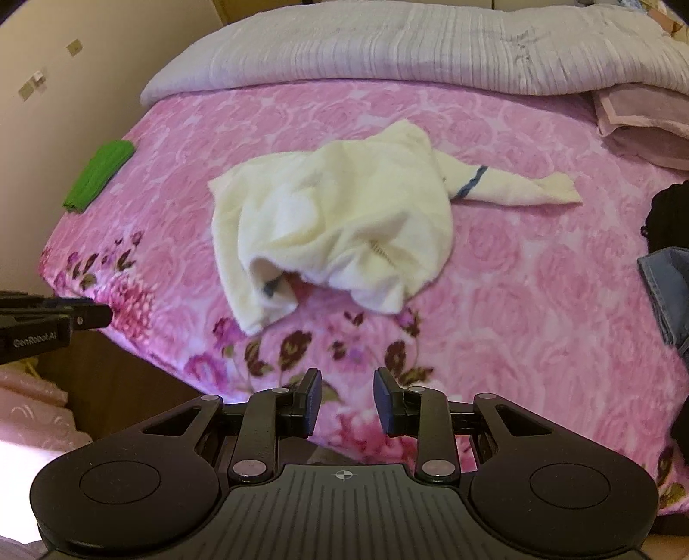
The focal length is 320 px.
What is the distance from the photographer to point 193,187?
0.67 meters

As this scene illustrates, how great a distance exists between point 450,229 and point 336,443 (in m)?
0.34

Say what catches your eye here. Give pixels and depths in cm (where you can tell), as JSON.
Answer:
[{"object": "crumpled cream garment", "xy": [336, 224]}, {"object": "pink floral blanket", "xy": [538, 267], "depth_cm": 43.1}]

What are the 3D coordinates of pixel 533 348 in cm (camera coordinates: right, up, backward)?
(26.7, -5.9, -38.3)

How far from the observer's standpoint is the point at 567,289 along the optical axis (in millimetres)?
405

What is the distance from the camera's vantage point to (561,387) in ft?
1.15

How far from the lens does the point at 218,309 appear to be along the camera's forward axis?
50.7 centimetres

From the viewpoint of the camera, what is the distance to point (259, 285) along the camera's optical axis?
41.8 cm

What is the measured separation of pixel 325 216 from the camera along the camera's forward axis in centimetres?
46.6

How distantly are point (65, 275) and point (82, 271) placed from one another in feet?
0.28

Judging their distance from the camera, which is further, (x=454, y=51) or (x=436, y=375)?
(x=454, y=51)

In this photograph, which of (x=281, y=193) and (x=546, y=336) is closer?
(x=546, y=336)

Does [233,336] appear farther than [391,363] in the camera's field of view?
Yes

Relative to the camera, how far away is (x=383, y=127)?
627 mm

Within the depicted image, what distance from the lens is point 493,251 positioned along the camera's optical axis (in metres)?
0.46

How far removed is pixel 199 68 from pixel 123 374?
4.208 ft

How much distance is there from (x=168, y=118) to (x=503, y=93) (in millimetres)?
1048

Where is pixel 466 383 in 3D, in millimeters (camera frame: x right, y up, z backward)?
(164, -100, -386)
